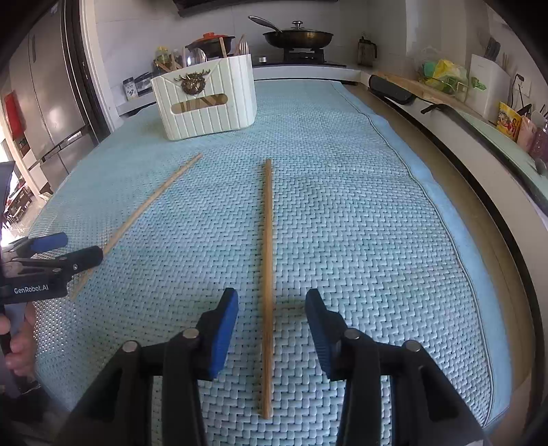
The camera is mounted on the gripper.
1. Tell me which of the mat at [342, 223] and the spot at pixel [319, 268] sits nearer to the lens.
That's the spot at pixel [319, 268].
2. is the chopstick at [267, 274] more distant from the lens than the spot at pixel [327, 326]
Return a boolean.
True
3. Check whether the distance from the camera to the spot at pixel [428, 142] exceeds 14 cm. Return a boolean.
True
